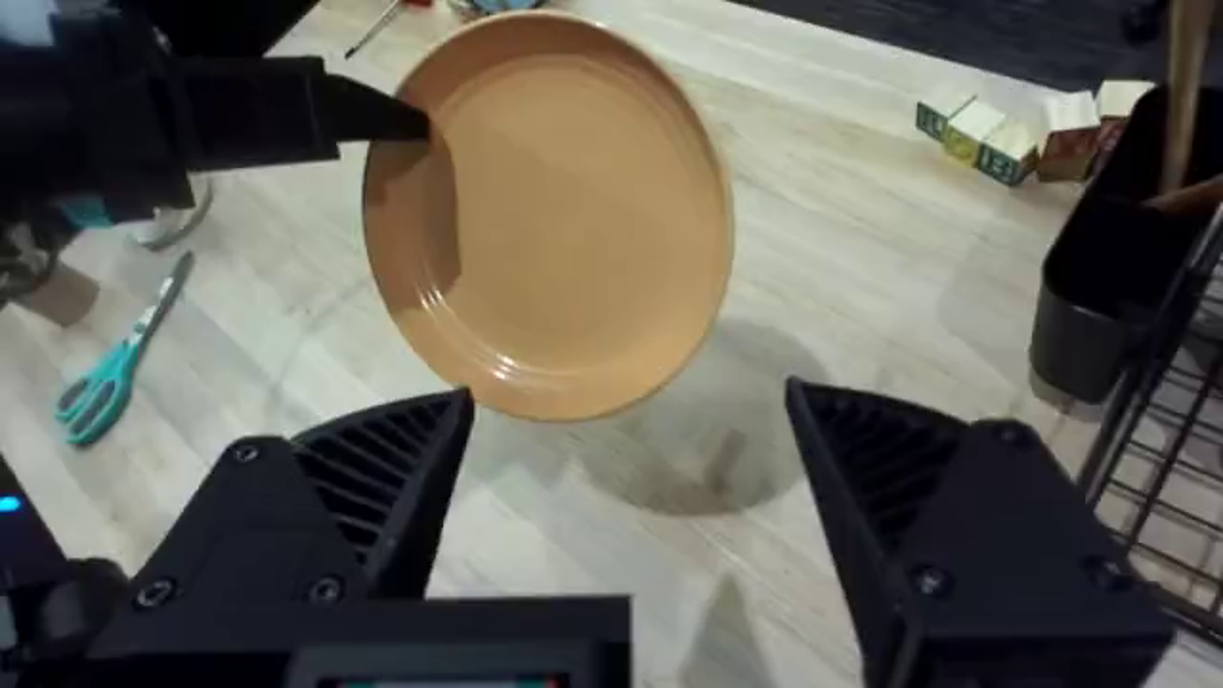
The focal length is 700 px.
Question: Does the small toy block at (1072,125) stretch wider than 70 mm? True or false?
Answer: False.

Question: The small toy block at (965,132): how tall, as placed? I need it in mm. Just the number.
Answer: 30

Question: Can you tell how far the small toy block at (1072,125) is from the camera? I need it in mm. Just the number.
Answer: 456

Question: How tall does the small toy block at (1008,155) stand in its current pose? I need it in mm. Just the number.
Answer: 31

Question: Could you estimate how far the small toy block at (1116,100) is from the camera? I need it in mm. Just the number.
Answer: 455

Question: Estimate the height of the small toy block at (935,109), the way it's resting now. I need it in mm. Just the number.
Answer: 30

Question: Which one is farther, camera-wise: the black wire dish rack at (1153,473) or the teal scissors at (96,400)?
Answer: teal scissors

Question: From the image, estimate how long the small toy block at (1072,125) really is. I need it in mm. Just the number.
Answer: 62

